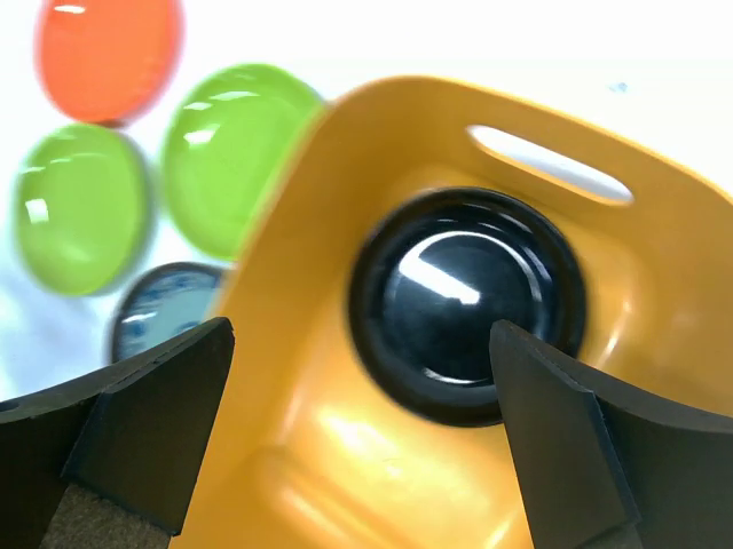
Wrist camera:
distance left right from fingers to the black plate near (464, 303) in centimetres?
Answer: Right by 6.1 centimetres
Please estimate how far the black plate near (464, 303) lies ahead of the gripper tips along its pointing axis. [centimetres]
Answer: 8.7 centimetres
